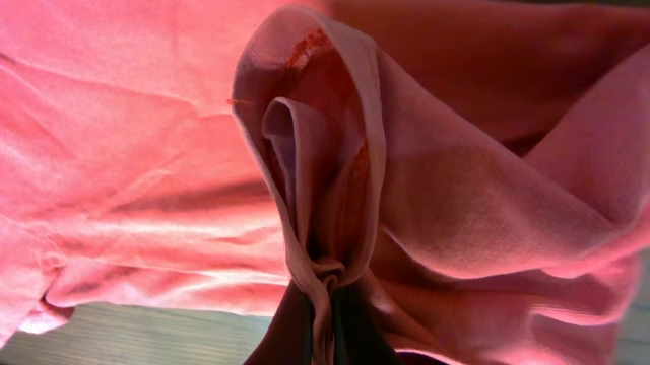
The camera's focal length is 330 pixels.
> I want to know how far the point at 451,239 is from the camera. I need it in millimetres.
About 114 millimetres.
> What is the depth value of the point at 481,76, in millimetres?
About 126 millimetres.
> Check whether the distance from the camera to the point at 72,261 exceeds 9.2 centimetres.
yes
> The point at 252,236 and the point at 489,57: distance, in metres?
0.135 metres or so.
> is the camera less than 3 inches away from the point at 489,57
no
